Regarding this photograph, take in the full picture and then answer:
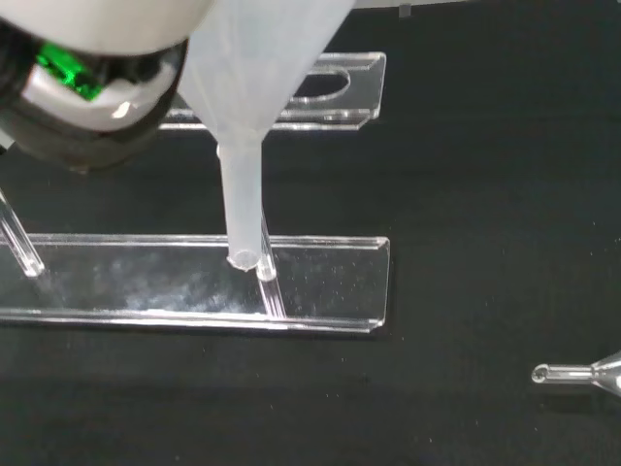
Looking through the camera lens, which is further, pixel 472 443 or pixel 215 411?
pixel 215 411

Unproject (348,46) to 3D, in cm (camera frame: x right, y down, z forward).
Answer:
(4.8, -25.2, 79.8)

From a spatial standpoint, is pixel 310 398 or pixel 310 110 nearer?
pixel 310 110

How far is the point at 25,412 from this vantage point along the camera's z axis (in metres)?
0.422

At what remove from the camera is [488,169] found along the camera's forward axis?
22.42 inches

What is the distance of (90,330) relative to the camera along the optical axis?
1.552 ft

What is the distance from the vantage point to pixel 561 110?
0.630 m

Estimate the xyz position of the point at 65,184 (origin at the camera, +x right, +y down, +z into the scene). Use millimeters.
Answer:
(-259, -51, 625)

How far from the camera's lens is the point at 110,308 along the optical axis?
0.483m

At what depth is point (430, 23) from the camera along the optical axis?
82.1 centimetres

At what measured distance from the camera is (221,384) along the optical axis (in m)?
0.421

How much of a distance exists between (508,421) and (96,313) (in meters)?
0.320

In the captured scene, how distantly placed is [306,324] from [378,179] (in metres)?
0.190

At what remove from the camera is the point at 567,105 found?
0.636m

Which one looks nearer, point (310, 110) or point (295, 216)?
point (310, 110)

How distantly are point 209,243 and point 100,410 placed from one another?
0.559 ft

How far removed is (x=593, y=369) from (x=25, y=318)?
1.401 ft
